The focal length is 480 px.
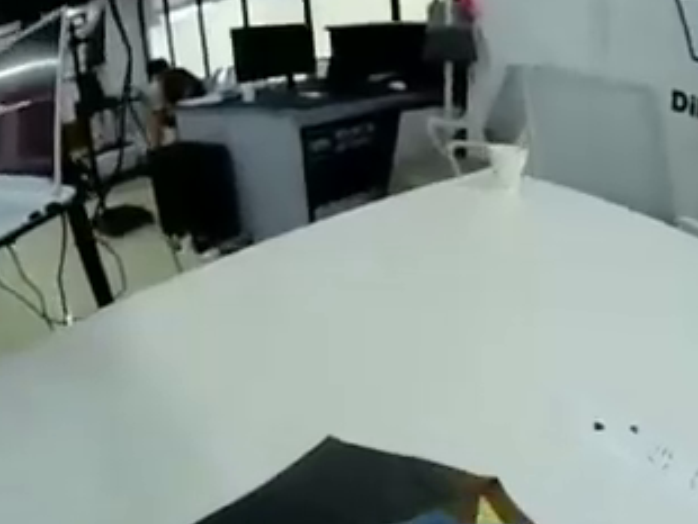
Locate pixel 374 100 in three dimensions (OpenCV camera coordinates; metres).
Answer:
(0.136, -0.783, 2.204)

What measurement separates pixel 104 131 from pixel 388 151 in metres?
3.042

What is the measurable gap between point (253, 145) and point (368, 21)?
80.47 inches

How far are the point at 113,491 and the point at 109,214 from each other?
3145 millimetres

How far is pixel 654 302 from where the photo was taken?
49.4cm

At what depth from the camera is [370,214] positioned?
72.8cm

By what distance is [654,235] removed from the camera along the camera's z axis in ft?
2.260

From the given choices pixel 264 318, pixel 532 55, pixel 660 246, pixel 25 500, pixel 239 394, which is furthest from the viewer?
pixel 532 55

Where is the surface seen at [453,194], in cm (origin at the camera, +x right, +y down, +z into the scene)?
(18.2, -12.1, 81.7)

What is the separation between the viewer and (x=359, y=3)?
356.8 centimetres

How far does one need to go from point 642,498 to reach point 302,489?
24.1cm

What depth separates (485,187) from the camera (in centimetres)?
86.0

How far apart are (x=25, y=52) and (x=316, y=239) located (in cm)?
49.4

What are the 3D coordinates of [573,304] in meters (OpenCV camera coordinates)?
(0.249, 0.038, 0.488)

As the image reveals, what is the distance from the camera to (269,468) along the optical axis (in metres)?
0.298

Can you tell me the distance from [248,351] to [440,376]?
172 millimetres

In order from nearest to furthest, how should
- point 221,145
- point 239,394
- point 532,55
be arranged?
point 239,394
point 532,55
point 221,145

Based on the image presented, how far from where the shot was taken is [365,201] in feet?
7.963

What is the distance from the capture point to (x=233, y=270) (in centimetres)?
57.5

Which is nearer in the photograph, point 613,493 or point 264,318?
point 613,493

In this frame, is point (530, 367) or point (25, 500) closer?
point (25, 500)

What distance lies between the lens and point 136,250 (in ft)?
8.490

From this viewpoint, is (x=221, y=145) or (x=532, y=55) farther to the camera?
(x=221, y=145)
